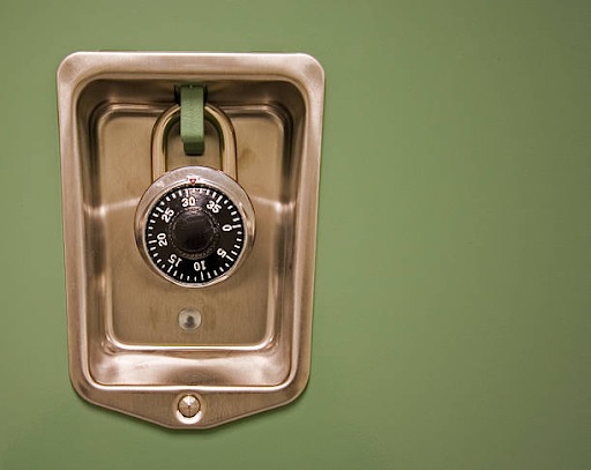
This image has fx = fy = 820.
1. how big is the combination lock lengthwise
Taking its longest dimension, the combination lock measures about 7.2 centimetres.
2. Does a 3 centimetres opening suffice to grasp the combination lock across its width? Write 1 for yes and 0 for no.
0
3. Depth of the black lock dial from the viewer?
The distance from the camera to the black lock dial comes out to 32.5 centimetres.
